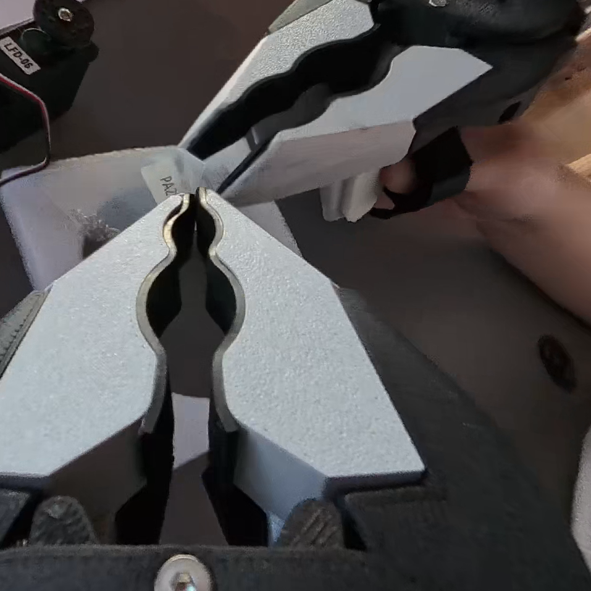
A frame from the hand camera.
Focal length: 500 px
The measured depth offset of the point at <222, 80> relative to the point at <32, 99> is 4.6 inches.
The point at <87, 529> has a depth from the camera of 2.3 inches.
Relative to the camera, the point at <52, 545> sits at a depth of 2.2 inches.
